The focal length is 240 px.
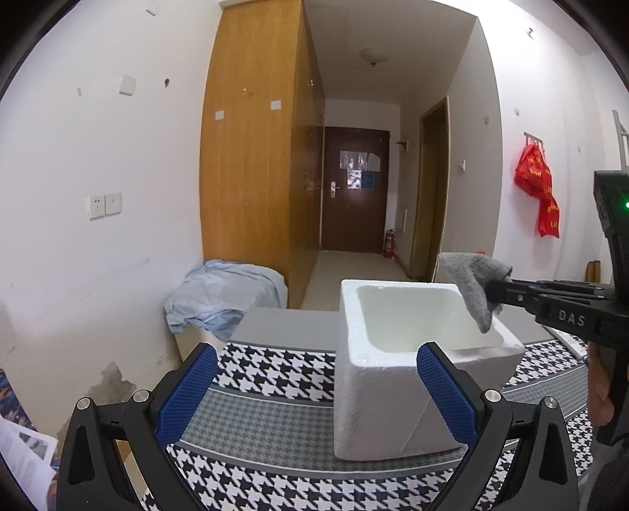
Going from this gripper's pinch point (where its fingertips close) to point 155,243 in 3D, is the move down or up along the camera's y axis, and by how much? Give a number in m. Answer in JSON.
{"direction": "up", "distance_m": 0.180}

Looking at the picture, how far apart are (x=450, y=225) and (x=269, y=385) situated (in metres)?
2.00

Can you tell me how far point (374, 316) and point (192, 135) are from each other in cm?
143.9

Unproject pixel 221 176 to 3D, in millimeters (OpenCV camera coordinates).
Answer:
(-574, -586, 1301)

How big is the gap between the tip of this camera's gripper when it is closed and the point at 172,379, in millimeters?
78

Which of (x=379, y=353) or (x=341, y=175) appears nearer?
(x=379, y=353)

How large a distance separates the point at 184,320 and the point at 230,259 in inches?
22.28

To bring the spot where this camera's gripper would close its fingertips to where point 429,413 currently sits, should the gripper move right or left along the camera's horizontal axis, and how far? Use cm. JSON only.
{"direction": "right", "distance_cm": 10.4}

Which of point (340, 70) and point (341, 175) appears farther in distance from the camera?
point (341, 175)

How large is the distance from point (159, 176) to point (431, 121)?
2.66 meters

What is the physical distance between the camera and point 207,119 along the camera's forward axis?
1.17 m

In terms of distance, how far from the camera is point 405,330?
1.064 feet

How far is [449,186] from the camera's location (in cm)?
179.2

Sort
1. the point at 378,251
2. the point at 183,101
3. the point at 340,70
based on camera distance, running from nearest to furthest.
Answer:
the point at 183,101, the point at 340,70, the point at 378,251

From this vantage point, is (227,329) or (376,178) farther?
(376,178)

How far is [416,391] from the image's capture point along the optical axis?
166 mm

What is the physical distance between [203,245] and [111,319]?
0.84 meters

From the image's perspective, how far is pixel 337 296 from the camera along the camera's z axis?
2371 millimetres

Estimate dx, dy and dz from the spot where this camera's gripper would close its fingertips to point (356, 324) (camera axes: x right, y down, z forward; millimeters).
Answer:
(37, 12, 85)

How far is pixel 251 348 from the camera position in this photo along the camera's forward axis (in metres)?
0.42

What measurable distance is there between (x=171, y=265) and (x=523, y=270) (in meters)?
2.19

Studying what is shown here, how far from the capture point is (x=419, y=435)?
19.1 centimetres

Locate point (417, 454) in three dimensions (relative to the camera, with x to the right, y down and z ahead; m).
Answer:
(0.119, 0.214, 0.208)

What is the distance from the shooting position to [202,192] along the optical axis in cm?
134.1

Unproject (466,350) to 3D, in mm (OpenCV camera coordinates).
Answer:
(126, 65, 169)

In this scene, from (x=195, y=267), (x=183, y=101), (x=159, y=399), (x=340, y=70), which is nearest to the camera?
(x=159, y=399)

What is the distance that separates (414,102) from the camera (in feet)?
7.85
